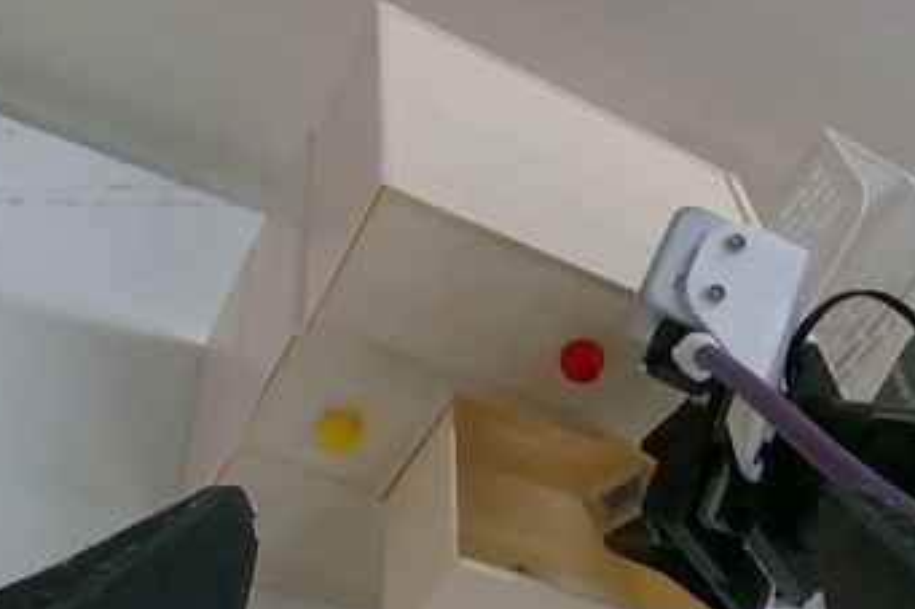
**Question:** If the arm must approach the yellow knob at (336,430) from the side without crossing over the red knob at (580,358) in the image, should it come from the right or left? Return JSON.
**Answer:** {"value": "left"}

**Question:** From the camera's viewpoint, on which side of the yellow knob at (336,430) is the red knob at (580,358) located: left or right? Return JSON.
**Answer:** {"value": "right"}

